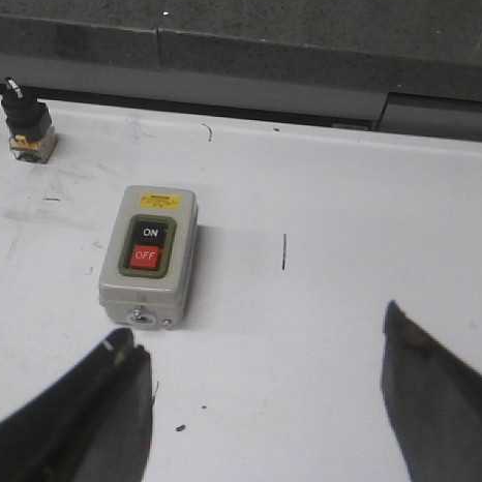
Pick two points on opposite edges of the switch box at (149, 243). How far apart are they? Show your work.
Physical size ~ 10.6 cm
Opposite edges: (138, 326), (157, 187)
Size in pixels = sqrt((157 - 138)**2 + (326 - 187)**2) = 140 px
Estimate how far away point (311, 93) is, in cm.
51.0
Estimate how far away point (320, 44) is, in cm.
45.7
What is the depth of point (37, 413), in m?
0.078
